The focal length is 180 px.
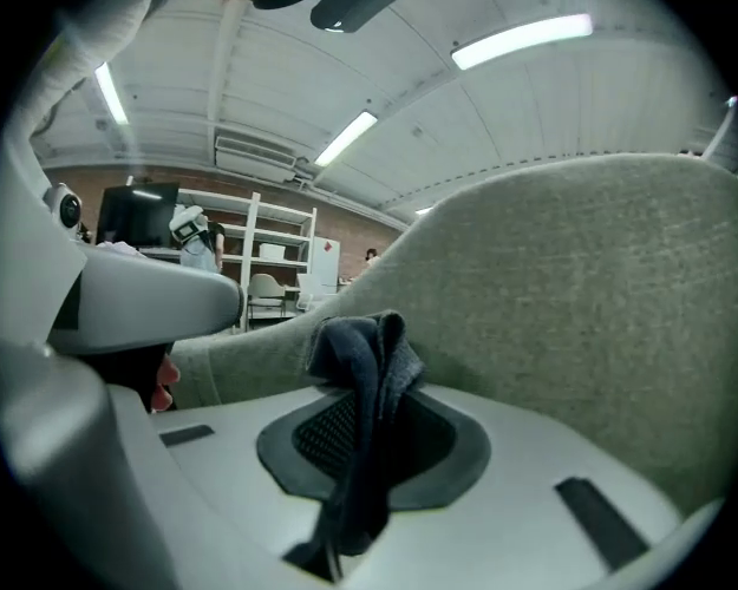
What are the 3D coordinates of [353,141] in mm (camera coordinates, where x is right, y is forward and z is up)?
(-214, 1860, 1963)

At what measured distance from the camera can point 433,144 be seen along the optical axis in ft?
6.879

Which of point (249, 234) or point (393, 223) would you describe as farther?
point (393, 223)

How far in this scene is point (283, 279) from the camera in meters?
3.176

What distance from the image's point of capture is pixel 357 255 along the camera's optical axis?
436.8 cm

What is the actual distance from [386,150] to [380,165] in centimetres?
42.3

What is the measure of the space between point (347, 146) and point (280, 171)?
4.246 feet

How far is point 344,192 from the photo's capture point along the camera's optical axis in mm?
3859

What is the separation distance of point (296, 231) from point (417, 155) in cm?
260.5

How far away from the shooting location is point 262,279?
6.477ft

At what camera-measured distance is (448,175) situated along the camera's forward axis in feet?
9.180

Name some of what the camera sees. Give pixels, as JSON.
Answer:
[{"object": "cloth", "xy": [363, 374]}]

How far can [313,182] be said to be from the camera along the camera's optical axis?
303.3 cm

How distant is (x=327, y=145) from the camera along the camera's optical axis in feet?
6.313

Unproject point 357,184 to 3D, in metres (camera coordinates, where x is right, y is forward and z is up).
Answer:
(-0.270, 3.492, 2.379)

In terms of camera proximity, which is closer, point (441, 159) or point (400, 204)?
point (441, 159)

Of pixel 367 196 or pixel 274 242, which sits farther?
pixel 367 196

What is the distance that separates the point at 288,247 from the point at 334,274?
104.3cm
